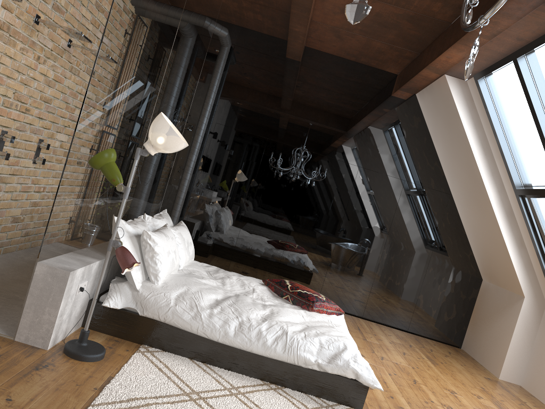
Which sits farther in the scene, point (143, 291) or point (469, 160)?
point (469, 160)

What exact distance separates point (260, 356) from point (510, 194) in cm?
365

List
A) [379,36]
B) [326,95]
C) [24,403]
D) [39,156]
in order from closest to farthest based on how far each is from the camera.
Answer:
[24,403] < [39,156] < [379,36] < [326,95]

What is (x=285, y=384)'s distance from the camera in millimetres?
3356

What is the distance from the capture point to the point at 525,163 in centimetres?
496

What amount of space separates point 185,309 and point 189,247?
1232 mm

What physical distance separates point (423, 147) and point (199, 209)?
3.21 metres

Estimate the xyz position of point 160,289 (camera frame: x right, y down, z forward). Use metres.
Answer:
(-0.81, 0.62, 3.43)

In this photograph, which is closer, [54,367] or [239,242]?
[54,367]

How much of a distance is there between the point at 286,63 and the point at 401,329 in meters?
4.02

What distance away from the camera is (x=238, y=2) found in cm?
565

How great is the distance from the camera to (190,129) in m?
6.51

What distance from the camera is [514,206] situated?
5375 mm

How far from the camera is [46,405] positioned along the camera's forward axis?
2.29 m

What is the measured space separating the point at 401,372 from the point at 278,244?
2.53 m

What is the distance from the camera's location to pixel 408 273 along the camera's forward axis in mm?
6563

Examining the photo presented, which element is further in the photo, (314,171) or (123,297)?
(314,171)

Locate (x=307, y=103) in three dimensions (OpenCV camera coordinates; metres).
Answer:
(0.49, -1.39, 6.50)

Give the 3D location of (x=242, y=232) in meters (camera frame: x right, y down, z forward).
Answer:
(-0.42, 0.39, 6.55)

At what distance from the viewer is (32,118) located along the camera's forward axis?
4281mm

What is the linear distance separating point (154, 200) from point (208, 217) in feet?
4.53

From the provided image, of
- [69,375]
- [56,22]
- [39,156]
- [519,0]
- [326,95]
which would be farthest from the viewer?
[326,95]

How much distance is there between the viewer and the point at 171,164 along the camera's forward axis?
5.51 metres
